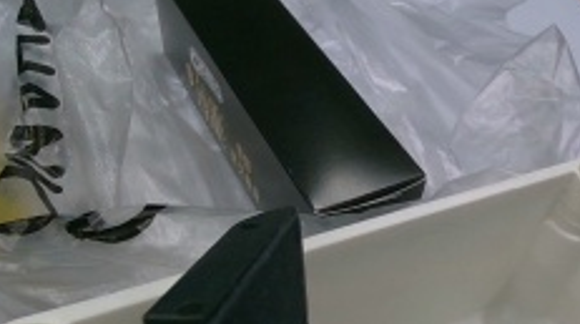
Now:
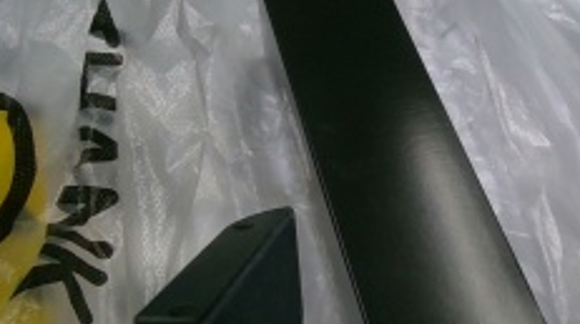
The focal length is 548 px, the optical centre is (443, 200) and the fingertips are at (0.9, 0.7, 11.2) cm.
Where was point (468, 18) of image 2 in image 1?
[330, 13]
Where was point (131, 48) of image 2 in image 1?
[57, 30]
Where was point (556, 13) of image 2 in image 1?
[395, 2]
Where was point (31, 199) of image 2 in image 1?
out of view
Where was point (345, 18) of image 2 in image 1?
out of view
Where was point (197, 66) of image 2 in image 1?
[118, 34]
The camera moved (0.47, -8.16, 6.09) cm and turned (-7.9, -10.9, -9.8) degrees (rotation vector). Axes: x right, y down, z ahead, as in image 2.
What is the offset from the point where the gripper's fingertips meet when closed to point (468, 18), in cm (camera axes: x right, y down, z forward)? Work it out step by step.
Match in image 1: (330, 13)
Lens distortion: small
With the camera's turn undone = (330, 13) rotated by (7.9, 10.9, 9.8) degrees = (473, -81)
Parallax in y = -81 - 18 = -99 px
Pixels from centre = -81 - 200 = -281 px
Depth = (focal length * move down - pixels from centre * move ahead) / parallax = (548 * (-8.16) - (-281) * 6.09) / (-99) = (-4471.68 - (-1711.29)) / (-99) = -2760.39 / (-99) = 27.9 cm
Right of the camera = (x - centre x) * depth / focal length = (468 - 443) * 27.9 / 548 = 1.3 cm
Down from the camera = (y - centre y) * depth / focal length = (18 - 200) * 27.9 / 548 = -9.3 cm
Offset = (right, down, depth) - fingertips = (1.3, -9.3, 27.9) - (0.9, 0.7, 11.2) = (0.4, -10.0, 16.7) cm
Between the fingers? no
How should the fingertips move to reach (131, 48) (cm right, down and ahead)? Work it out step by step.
Match in image 1: (57, 30)
Lens distortion: small
With the camera's turn undone = (57, 30) rotated by (7.9, 10.9, 9.8) degrees = (216, -88)
Parallax in y = -88 - 48 = -136 px
Pixels from centre = -88 - 200 = -288 px
Depth = (focal length * move down - pixels from centre * move ahead) / parallax = (548 * (-8.16) - (-288) * 6.09) / (-136) = (-4471.68 - (-1753.92)) / (-136) = -2717.76 / (-136) = 20.0 cm
Right of the camera = (x - centre x) * depth / focal length = (131 - 443) * 20.0 / 548 = -11.4 cm
Down from the camera = (y - centre y) * depth / focal length = (48 - 200) * 20.0 / 548 = -5.5 cm
Offset = (right, down, depth) - fingertips = (-11.4, -5.5, 20.0) - (0.9, 0.7, 11.2) = (-12.3, -6.2, 8.8) cm
Between the fingers? no
